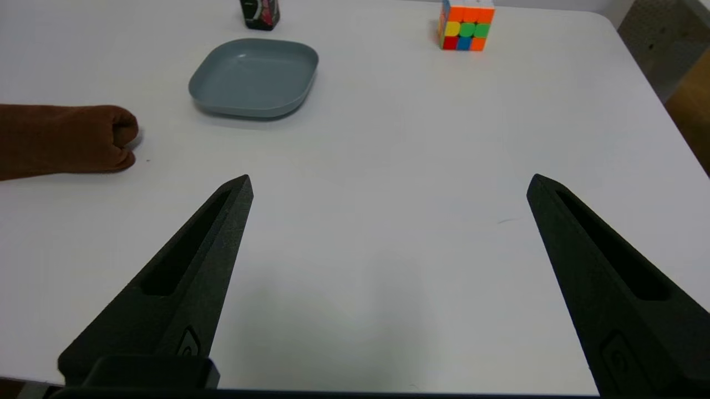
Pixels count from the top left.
- distance camera to the dish at <254, 77>: 42.9 cm
- pixel <488, 64> camera distance: 45.6 cm
- far object pixel <335, 332> vs pixel <625, 178>: pixel <625, 178>
- measured depth of pixel <133, 170>: 34.5 cm
- est. distance pixel <335, 332> to the dish at <254, 77>: 31.7 cm
